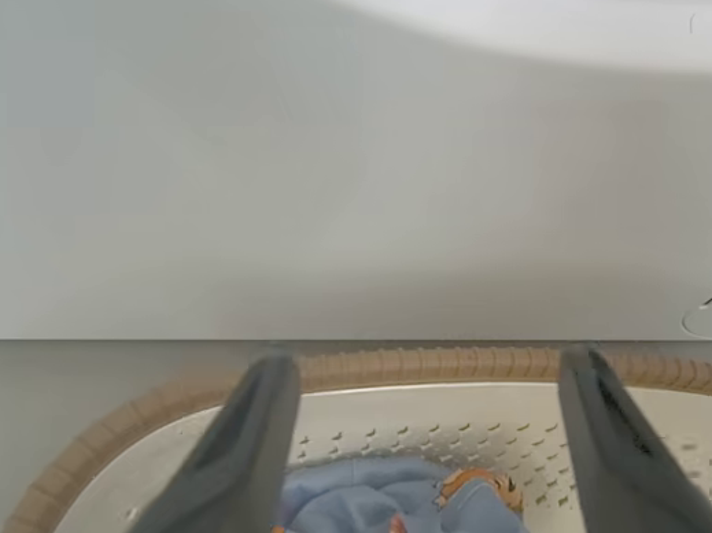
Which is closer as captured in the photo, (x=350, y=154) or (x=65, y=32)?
(x=65, y=32)

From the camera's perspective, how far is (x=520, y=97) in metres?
0.182

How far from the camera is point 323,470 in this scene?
25.6 cm

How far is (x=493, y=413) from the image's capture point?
0.819ft

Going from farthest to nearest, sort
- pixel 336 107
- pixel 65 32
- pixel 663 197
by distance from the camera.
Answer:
1. pixel 663 197
2. pixel 336 107
3. pixel 65 32

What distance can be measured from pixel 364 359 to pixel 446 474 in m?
0.063

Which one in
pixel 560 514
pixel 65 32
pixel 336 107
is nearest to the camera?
pixel 65 32

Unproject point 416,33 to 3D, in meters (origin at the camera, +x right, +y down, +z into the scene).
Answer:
(0.014, -0.055, 0.162)

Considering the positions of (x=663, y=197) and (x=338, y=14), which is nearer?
(x=338, y=14)

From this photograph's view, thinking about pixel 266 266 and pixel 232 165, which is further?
pixel 266 266

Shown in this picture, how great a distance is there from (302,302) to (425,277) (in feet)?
0.168

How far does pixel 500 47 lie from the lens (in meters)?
0.166

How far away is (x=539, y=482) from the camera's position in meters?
0.308

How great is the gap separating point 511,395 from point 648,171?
0.091m

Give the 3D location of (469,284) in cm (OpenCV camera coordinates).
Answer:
(4.6, 0.8, 28.1)

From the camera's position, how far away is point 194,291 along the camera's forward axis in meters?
0.267

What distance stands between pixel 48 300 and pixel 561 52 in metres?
0.201

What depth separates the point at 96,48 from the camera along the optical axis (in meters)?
0.155

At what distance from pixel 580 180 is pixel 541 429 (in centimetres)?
10.2

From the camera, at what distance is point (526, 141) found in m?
0.199

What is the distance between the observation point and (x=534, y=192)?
0.222 meters

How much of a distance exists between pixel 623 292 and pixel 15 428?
0.277 meters

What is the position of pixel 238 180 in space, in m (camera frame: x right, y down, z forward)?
(-0.034, -0.025, 0.204)
